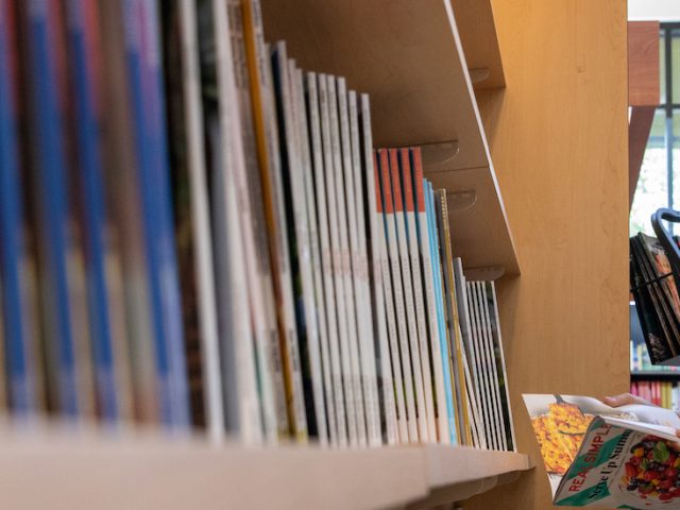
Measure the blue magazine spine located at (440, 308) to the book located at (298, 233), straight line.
Looks like 0.46 meters.
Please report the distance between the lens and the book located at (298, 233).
Around 1.05 meters.
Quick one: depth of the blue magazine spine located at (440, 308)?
Depth: 1.49 meters.
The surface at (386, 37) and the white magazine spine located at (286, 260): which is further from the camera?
The surface at (386, 37) is further.
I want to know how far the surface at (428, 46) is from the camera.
It's about 1.32 meters away.
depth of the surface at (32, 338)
About 0.77 meters from the camera.
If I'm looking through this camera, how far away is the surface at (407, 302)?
The depth is 1.38 meters.
